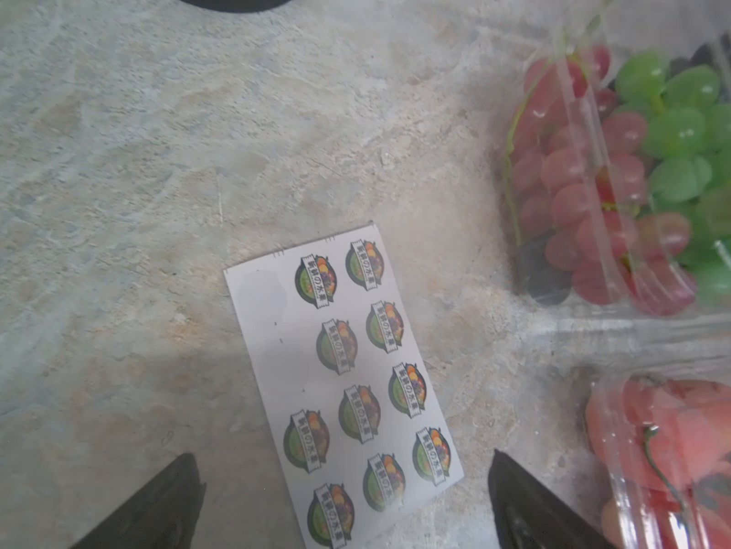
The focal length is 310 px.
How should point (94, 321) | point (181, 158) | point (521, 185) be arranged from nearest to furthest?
point (94, 321), point (181, 158), point (521, 185)

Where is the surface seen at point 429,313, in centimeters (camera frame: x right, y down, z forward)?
(3.0, 1.8, 15.1)

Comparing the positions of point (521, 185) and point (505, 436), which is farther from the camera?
point (521, 185)

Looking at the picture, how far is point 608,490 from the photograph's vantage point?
0.158 metres

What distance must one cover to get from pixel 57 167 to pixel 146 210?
1.45 inches

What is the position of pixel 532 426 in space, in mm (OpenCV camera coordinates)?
(82, 71, 154)

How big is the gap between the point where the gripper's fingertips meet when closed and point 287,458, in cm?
3.7

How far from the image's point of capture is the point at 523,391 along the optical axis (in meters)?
0.157

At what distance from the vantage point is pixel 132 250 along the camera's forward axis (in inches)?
4.66

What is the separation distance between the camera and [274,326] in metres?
0.127

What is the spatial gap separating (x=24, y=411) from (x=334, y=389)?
0.110 metres

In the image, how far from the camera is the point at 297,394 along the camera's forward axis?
0.124 metres

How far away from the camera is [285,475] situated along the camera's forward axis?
11.5cm

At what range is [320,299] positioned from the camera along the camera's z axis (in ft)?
0.446

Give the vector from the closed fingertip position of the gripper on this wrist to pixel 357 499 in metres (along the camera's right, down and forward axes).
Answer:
(0.003, 0.032, 0.029)

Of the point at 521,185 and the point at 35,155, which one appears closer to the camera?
the point at 35,155

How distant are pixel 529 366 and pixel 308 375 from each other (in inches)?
4.49

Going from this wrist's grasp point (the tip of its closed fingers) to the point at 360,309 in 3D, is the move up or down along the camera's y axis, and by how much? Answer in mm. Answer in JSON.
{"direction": "up", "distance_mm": 39}

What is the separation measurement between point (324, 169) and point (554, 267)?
0.119 metres

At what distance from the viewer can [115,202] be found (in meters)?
0.121

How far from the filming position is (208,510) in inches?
4.14

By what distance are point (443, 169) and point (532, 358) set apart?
0.105 m

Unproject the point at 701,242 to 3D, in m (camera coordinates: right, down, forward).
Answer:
(0.142, -0.012, 0.141)

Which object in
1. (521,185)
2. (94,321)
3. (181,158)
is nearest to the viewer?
(94,321)

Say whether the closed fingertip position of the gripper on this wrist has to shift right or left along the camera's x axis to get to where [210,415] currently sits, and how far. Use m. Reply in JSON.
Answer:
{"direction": "left", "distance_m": 0.054}

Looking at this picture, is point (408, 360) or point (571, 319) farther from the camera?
point (571, 319)

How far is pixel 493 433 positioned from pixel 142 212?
18.2 centimetres
